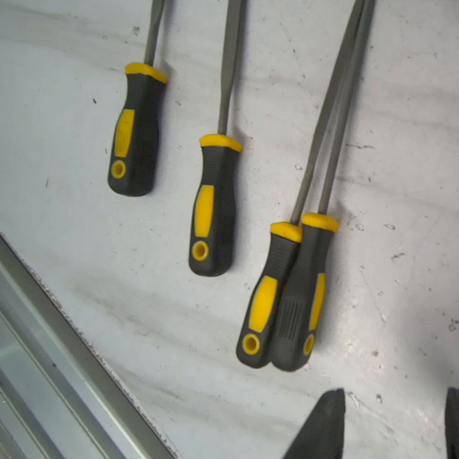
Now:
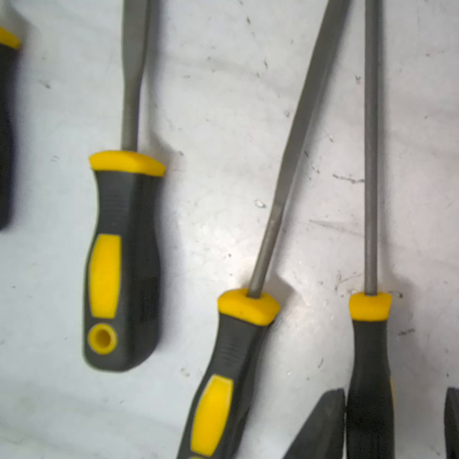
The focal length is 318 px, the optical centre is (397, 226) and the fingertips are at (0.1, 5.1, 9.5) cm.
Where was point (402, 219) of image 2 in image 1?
[393, 172]
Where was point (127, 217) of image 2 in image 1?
[218, 174]
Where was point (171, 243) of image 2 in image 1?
[243, 197]
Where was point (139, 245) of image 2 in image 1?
[224, 191]
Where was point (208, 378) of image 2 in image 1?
[262, 278]
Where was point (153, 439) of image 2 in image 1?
[224, 335]
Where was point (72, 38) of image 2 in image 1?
[194, 74]
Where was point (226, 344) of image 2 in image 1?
[274, 255]
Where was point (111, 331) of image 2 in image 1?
[205, 246]
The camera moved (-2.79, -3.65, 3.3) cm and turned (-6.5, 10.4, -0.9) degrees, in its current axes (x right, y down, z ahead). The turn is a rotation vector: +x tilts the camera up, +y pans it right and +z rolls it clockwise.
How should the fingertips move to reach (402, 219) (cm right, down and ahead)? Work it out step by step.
Match in image 1: (393, 172)
Lens distortion: small
Corrected for the turn = (393, 172) rotated by (6.5, -10.4, 0.9) degrees = (335, 132)
Parallax in y = 132 - 219 = -87 px
Pixels from centre = 132 - 226 = -94 px
Depth = (focal length · move down - pixels from centre · move ahead) / parallax = (318 · (-3.65) - (-94) · 3.3) / (-87) = (-1160.7 - (-310.2)) / (-87) = -850.5 / (-87) = 9.8 cm
Right of the camera = (x - centre x) · depth / focal length = (402 - 397) · 9.8 / 318 = 0.2 cm
Down from the camera = (y - centre y) · depth / focal length = (219 - 226) · 9.8 / 318 = -0.2 cm
From the fingertips = (right, down, depth) - fingertips = (0.2, -0.2, 9.8) - (0.1, 5.1, 9.5) = (0.1, -5.3, 0.3) cm
Between the fingers? no
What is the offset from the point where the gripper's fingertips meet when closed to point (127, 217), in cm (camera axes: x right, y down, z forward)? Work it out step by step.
Match in image 1: (218, 174)
Lens distortion: small
Corrected for the turn = (218, 174) rotated by (6.5, -10.4, 0.9) degrees = (127, 122)
Parallax in y = 122 - 217 = -95 px
Pixels from centre = 122 - 226 = -104 px
Depth = (focal length · move down - pixels from centre · move ahead) / parallax = (318 · (-3.65) - (-104) · 3.3) / (-95) = (-1160.7 - (-343.2)) / (-95) = -817.5 / (-95) = 8.6 cm
Right of the camera = (x - centre x) · depth / focal length = (127 - 397) · 8.6 / 318 = -7.3 cm
Down from the camera = (y - centre y) · depth / focal length = (217 - 226) · 8.6 / 318 = -0.2 cm
From the fingertips = (right, down, depth) - fingertips = (-7.3, -0.2, 8.6) - (0.1, 5.1, 9.5) = (-7.4, -5.3, -0.9) cm
Between the fingers? no
